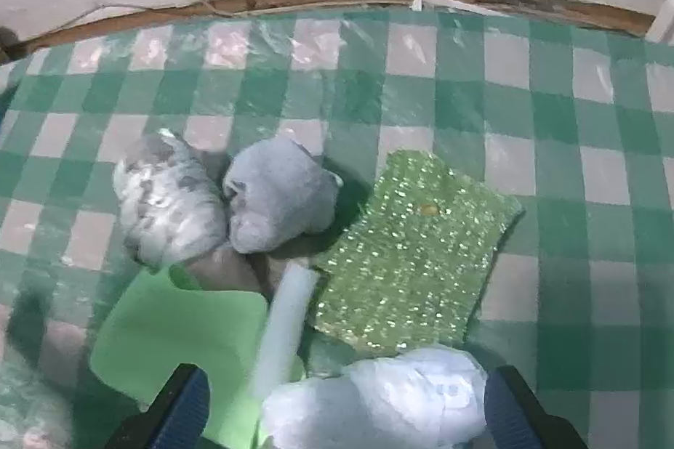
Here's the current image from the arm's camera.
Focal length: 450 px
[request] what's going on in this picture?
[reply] a gripper is over a checked tablecloth holding an assortment of soft-looking bundles, a pale tube and a couple of flat pieces, one of them sparkly.
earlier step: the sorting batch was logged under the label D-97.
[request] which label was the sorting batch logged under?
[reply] it was logged under D-97.
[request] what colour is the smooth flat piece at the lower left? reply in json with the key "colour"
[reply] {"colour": "light green"}
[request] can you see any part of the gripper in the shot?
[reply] yes, its dark fingers show at the bottom edge.
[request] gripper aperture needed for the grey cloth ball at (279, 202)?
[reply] 5.1 cm
